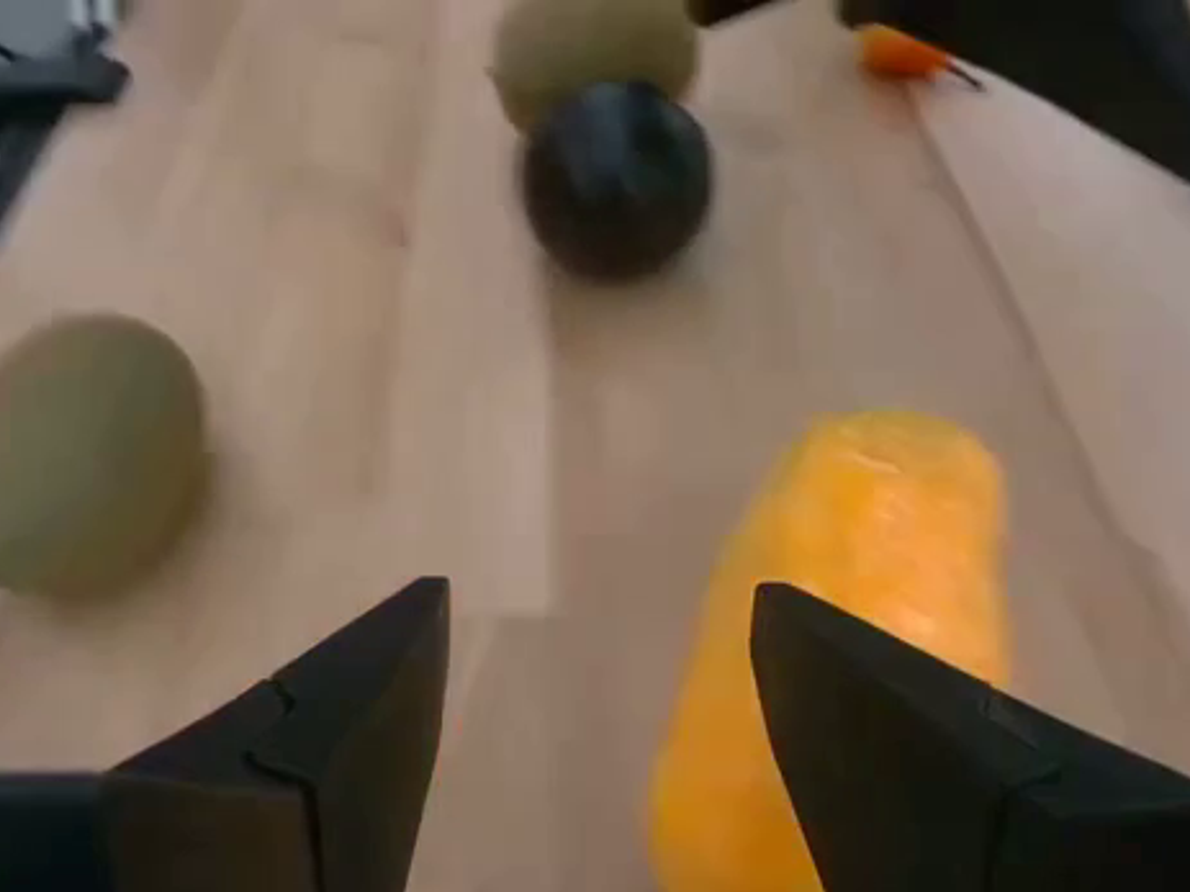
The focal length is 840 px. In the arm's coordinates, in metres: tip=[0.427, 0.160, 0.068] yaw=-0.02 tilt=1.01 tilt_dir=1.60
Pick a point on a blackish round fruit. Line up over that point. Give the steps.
Blackish round fruit: at (615, 158)
Where the gripper would land: (621, 788)
Gap right in the image ≈ 0.007 m
Gap up in the image ≈ 0.155 m
Image right, in the arm's axes = (cos(yaw), sin(yaw)) = (cos(-0.02), sin(-0.02)) = (1.000, -0.020)
Image up, in the arm's axes = (-sin(yaw), cos(yaw)) = (0.020, 1.000)
Move = gap right × image right + gap up × image up = 0.007 × (1.000, -0.020) + 0.155 × (0.020, 1.000) = (0.010, 0.155) m
Target = tip + move = (0.427, 0.160) + (0.010, 0.155) = (0.437, 0.315) m
Distance to move = √(0.010² + 0.155²) = 0.155 m
Lined up before moving (within 0.02 m)? 0.155 ≥ 0.02, so no
